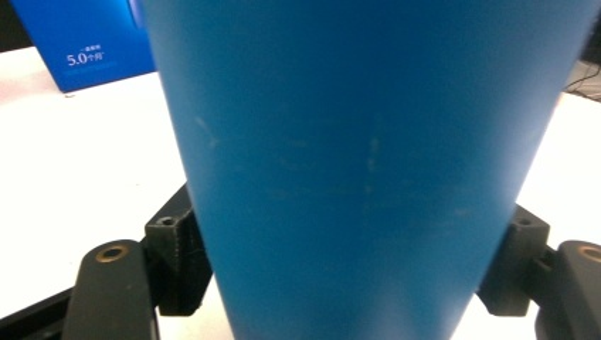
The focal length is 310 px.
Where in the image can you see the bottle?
(362, 176)

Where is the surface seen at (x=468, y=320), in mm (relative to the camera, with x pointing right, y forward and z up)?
(75, 135, -67)

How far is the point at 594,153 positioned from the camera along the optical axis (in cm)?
22.6

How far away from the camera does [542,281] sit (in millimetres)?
68

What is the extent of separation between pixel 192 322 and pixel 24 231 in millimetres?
124

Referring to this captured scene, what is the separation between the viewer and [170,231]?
6.8 cm

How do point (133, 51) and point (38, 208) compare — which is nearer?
point (38, 208)

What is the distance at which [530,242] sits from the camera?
70mm

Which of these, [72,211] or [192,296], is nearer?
[192,296]

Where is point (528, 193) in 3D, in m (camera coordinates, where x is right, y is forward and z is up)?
(0.145, 0.195, -0.015)

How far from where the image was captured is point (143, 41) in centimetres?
34.0

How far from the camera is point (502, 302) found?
7.4 cm

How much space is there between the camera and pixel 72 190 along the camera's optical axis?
20.6cm

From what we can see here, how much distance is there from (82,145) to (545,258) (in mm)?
295

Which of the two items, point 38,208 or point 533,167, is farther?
point 533,167

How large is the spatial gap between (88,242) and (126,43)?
249 millimetres

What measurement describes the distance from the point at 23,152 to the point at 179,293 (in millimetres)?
260

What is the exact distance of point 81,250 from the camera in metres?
0.168
